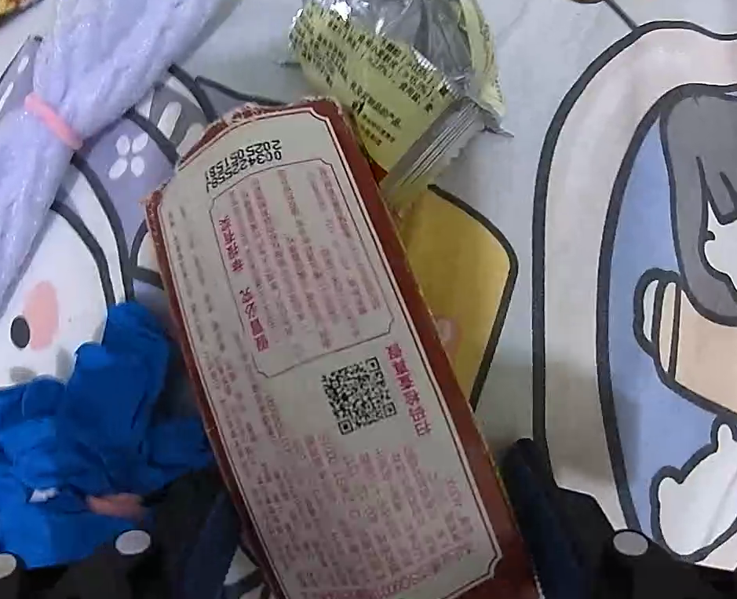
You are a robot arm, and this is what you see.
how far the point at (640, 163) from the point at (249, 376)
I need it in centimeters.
Somewhere around 12.9 centimeters.

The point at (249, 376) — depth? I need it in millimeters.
87 millimeters.

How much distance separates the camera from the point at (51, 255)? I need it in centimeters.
That's 13.6 centimeters.

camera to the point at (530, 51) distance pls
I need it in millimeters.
It's 144 millimeters away.

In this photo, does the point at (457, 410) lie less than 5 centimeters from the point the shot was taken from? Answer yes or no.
No.

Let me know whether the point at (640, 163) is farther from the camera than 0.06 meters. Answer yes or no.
Yes.

